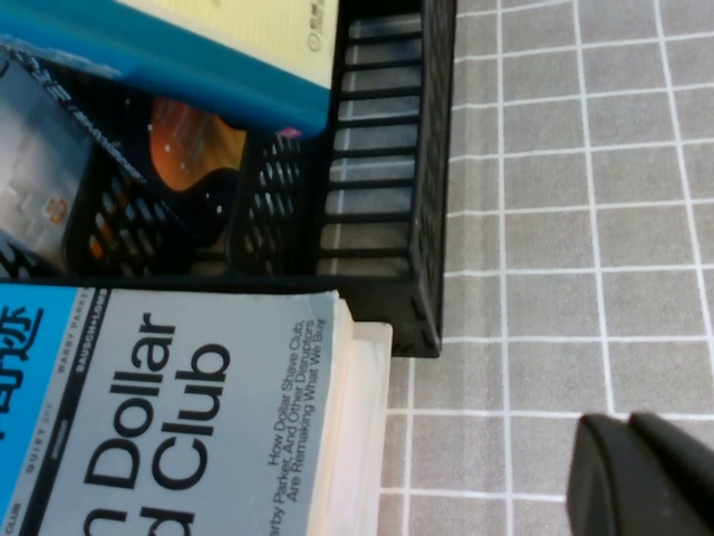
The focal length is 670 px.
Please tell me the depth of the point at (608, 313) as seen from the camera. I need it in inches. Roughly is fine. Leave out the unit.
14
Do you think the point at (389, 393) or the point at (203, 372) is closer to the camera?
point at (203, 372)
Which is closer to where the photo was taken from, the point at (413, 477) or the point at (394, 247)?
point at (413, 477)
